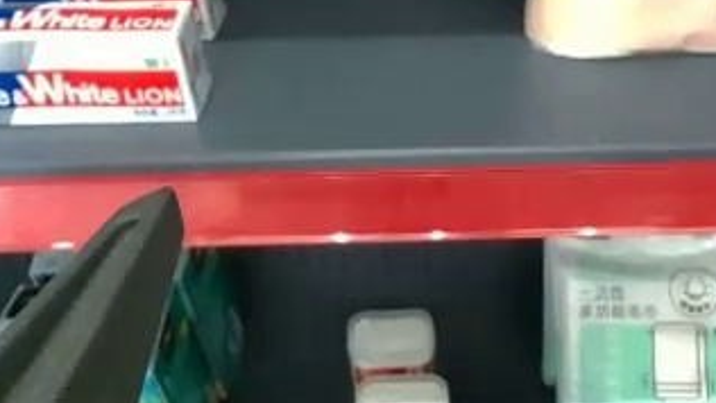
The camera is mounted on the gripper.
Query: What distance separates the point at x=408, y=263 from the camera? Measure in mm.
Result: ~853 mm
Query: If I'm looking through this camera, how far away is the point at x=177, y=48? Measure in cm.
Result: ~41.7 cm
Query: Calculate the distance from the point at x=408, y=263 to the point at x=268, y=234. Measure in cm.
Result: ~45.6 cm
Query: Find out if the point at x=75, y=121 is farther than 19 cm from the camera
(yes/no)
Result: yes
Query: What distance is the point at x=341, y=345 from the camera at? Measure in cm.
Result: ~80.4 cm
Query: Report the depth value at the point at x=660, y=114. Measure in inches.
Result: ~16.3 in
